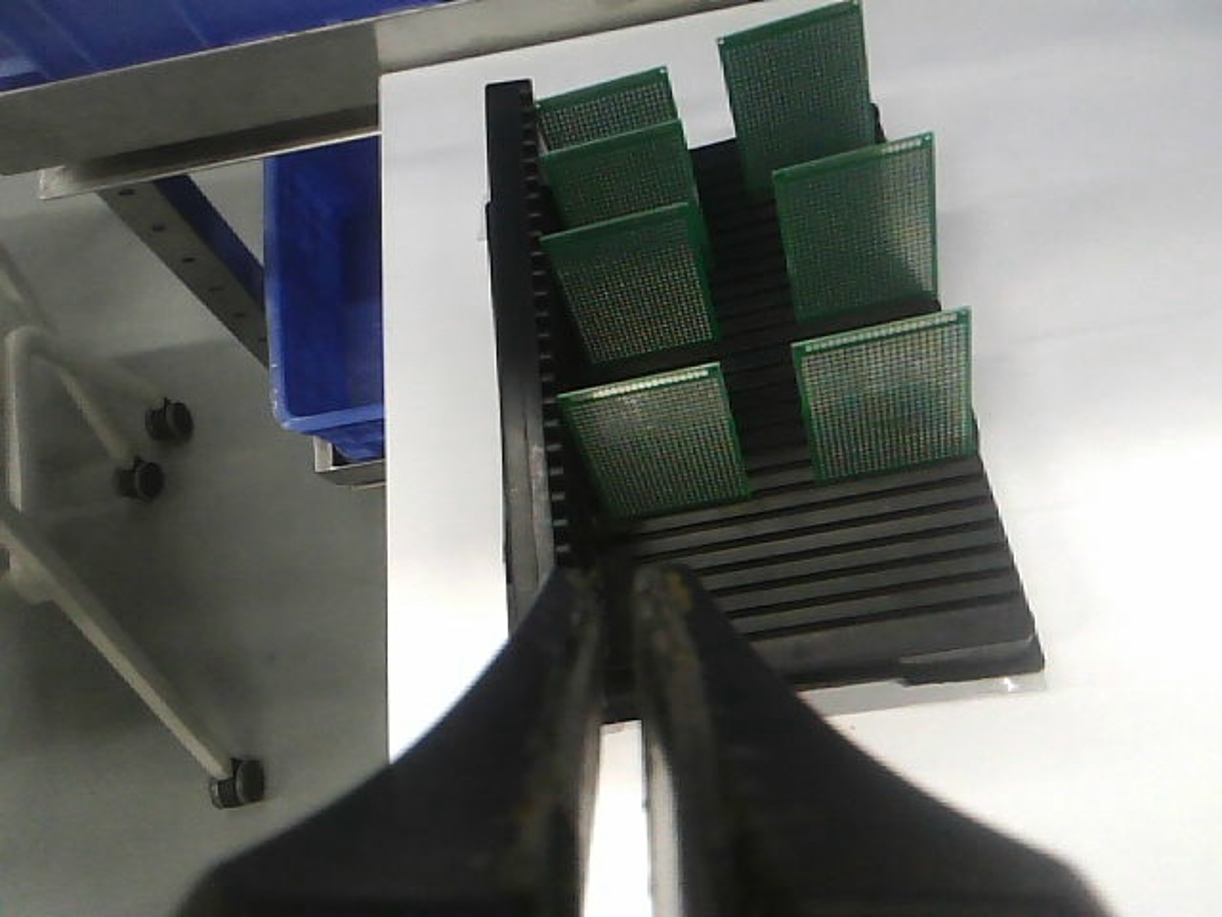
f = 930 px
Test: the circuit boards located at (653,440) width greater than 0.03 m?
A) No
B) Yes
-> B) Yes
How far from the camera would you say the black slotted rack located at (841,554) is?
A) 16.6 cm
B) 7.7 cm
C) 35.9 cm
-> C) 35.9 cm
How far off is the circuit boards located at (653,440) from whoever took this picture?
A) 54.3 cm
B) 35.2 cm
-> B) 35.2 cm
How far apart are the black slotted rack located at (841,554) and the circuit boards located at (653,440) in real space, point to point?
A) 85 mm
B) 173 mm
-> A) 85 mm
